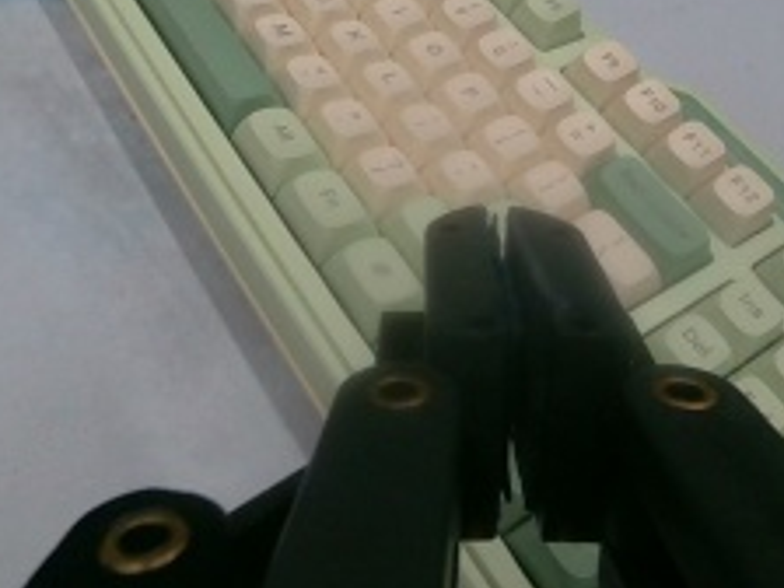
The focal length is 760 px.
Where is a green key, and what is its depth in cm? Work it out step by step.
Position in the image: (624, 190)
Opposite edges: (604, 164), (698, 268)
Size in the image = sqrt((698 - 604)^2 + (268 - 164)^2) = 140 px
Actual size: about 3.7 cm
Distance from the camera = focal length * actual size / size in the image = 760 * 3.7 / 140 = 20.1 cm
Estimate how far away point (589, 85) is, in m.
0.230
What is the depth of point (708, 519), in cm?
5.8
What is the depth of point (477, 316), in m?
0.083
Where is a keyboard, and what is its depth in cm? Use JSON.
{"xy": [372, 82], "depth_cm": 21.3}
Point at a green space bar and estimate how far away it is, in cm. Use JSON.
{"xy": [197, 33], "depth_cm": 21.1}
